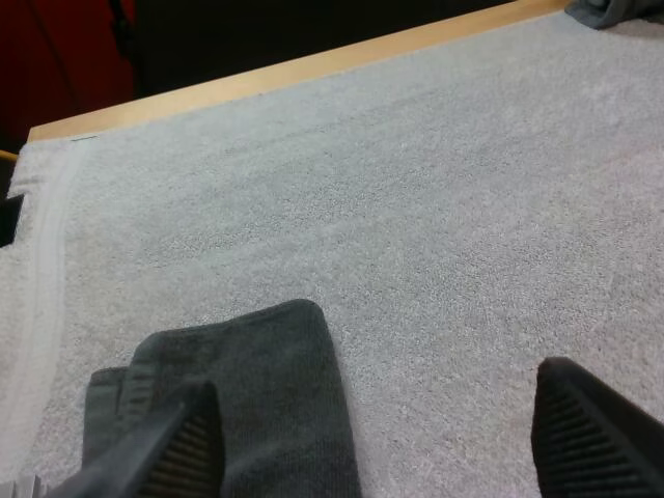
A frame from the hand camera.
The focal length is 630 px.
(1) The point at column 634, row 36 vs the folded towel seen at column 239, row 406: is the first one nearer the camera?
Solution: no
